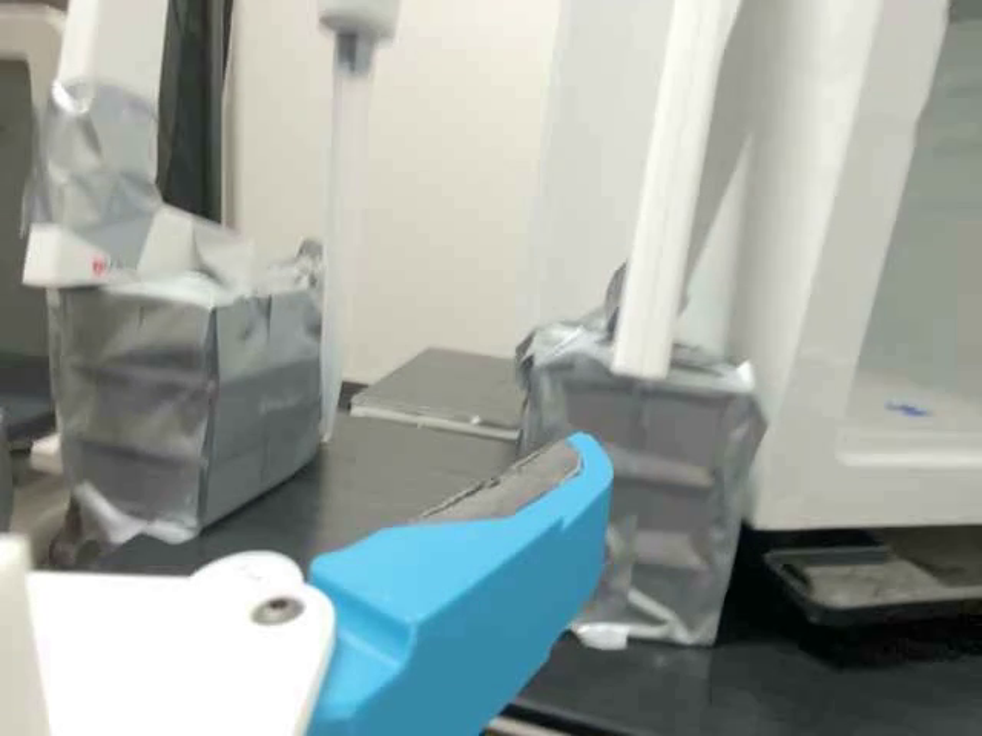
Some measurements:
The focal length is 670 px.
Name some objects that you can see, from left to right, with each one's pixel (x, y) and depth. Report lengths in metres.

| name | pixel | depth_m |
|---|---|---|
| white plastic post | [112, 42] | 0.305 |
| gray duct-taped block | [181, 400] | 0.311 |
| gray flat panel | [468, 393] | 0.617 |
| white plastic post | [655, 273] | 0.249 |
| gray duct-taped block | [682, 446] | 0.260 |
| white microwave | [792, 189] | 0.282 |
| black tray | [852, 584] | 0.297 |

